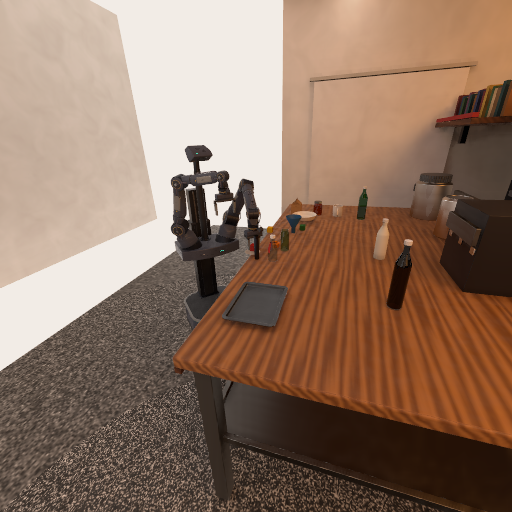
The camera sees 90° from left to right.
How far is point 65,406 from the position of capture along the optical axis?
5.558 ft

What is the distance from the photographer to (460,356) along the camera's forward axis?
0.835 m

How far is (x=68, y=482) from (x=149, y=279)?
2.154 metres

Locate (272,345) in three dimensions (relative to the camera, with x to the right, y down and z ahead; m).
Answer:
(0.059, 0.318, 0.907)

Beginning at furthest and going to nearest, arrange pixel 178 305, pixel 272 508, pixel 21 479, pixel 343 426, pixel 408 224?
1. pixel 178 305
2. pixel 408 224
3. pixel 21 479
4. pixel 272 508
5. pixel 343 426

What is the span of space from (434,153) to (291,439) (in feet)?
9.596

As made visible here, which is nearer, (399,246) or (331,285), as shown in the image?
(331,285)

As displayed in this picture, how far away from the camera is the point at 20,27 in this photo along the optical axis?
312.1cm

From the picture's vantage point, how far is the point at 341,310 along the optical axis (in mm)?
1078

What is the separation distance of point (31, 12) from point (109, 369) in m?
4.466

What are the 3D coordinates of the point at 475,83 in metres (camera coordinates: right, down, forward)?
(2.031, -1.596, 2.363)

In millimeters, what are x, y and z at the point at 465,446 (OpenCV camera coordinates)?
(833, 757, 1015)

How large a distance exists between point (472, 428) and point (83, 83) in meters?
5.531

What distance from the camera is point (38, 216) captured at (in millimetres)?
3500

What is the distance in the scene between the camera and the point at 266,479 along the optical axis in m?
1.294

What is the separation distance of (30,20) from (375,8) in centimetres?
408.5

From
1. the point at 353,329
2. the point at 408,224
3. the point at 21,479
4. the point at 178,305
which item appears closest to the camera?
the point at 353,329

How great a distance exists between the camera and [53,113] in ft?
11.692

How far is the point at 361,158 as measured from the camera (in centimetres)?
282.8

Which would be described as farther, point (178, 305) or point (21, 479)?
point (178, 305)

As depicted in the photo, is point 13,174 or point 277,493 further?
point 13,174

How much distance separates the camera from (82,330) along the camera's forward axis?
2.388 m

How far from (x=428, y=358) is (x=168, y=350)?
6.161 ft
